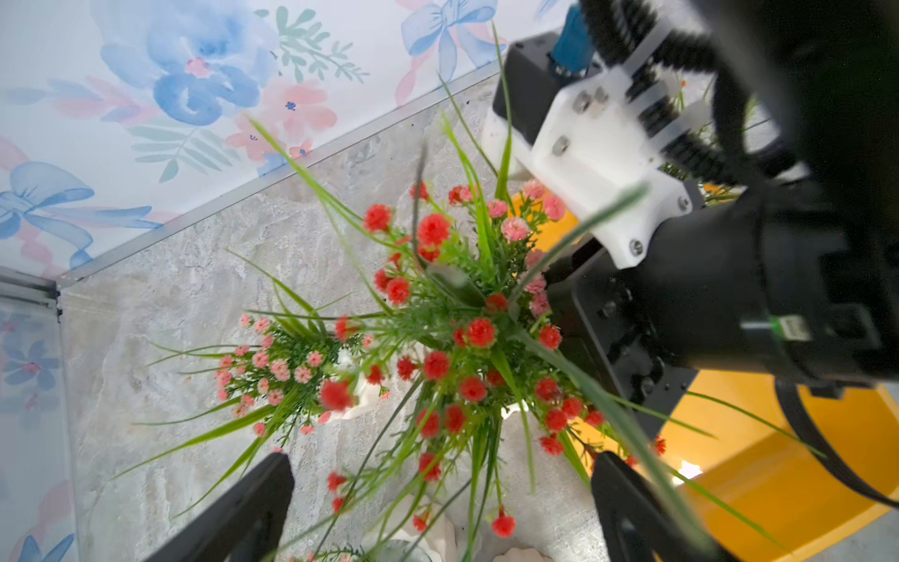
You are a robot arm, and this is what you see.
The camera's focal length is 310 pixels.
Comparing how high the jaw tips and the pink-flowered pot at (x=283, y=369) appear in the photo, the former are lower.
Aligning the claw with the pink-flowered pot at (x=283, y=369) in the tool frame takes 4.2 in left and 2.1 in down.
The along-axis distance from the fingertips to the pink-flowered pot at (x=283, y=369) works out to 4.0 in.
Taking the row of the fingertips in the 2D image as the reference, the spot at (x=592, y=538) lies below it.
